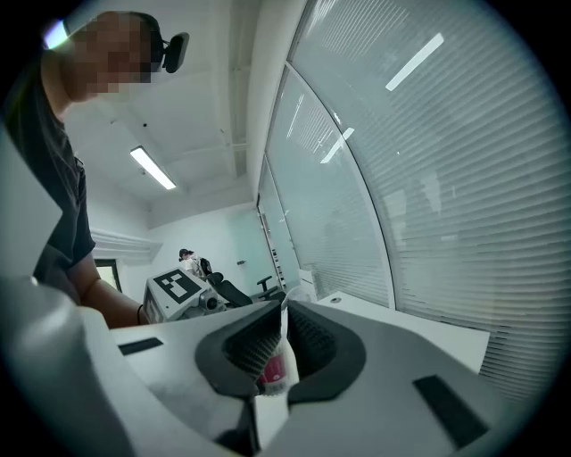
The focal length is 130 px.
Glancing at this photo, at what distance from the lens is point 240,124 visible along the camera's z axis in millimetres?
2050

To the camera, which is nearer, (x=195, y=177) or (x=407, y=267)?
(x=407, y=267)

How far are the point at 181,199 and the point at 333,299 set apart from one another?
3881 mm

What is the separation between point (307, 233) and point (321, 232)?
0.205m

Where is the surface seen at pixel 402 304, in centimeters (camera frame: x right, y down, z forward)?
(47.3, 29.9, 40.6)

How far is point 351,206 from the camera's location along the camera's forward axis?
0.585 m

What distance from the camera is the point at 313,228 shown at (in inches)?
37.90

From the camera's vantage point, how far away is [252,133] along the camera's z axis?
188.9 cm

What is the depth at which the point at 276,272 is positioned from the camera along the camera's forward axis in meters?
3.140

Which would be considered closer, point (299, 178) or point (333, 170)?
point (333, 170)

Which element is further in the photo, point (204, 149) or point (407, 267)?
point (204, 149)

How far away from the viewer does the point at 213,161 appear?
2647 mm

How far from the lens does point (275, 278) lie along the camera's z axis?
311.7 cm

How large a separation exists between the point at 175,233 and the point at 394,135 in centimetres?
389.8

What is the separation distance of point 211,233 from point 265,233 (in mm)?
1285

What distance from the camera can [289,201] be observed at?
1.265m

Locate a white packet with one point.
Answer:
(278,362)

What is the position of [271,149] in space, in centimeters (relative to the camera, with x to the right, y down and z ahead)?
(-16.0, -89.8, 134.7)
